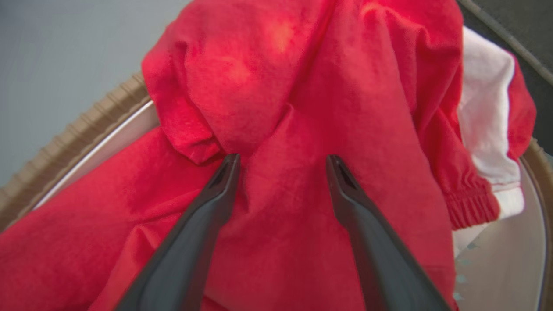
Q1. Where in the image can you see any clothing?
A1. x=303, y=86

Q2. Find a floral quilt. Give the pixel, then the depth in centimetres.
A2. This image doesn't seem to have a floral quilt in it.

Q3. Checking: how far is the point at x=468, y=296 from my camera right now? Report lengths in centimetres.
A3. About 14.1 centimetres

